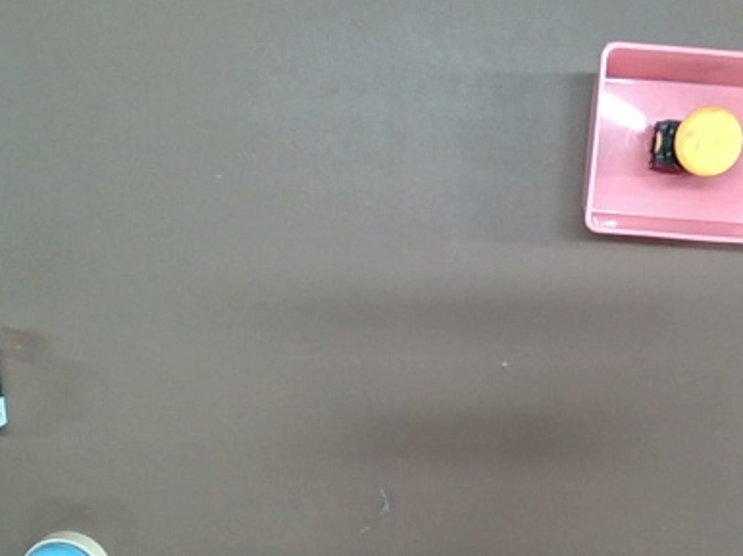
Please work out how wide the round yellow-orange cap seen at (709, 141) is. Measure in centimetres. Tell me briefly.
Best guess: 3.8 cm.
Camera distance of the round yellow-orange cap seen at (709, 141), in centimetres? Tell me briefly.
Close to 42.9 cm.
